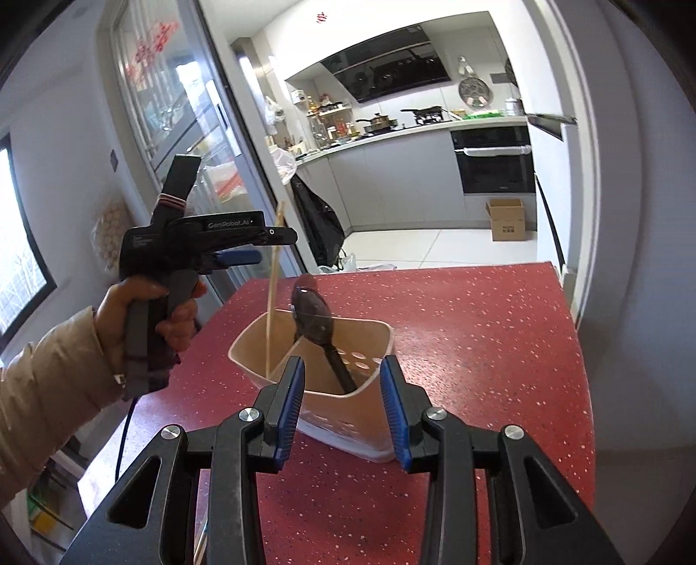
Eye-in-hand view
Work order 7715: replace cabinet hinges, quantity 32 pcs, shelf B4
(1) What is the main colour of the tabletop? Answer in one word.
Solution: Red
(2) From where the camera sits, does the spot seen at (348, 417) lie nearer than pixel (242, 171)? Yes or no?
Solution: yes
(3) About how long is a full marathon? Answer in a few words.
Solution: About 42.2 kilometres
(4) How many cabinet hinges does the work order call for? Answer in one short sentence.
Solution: The work order calls for 32 cabinet hinges.
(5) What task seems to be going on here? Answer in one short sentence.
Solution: Someone seems to be using hand-held grippers to put utensils into a container or take them out.
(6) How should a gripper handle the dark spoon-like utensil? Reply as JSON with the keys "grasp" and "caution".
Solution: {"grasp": "close the fingers gently around the part that sticks up", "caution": "lift it straight up so the container does not tip over"}
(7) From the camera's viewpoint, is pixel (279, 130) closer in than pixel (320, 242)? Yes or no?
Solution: no
